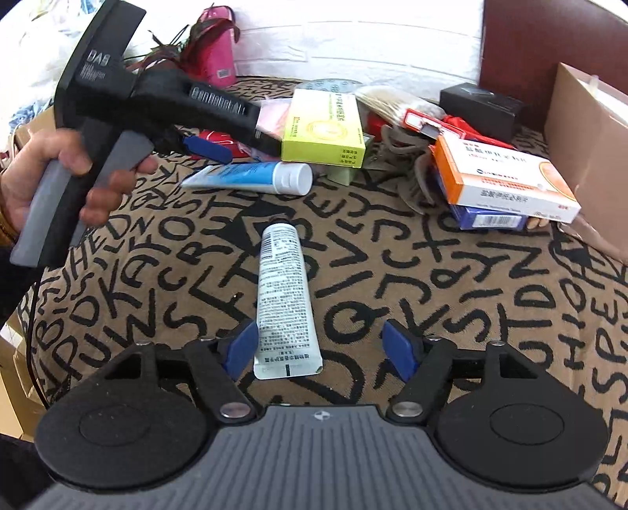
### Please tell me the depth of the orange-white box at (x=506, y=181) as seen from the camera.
0.167 metres

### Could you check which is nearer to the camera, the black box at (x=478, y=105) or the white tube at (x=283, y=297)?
The white tube

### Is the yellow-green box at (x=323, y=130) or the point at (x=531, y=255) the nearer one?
The point at (x=531, y=255)

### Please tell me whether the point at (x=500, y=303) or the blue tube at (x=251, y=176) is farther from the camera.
The blue tube at (x=251, y=176)

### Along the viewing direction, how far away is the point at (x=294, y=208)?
0.238 metres

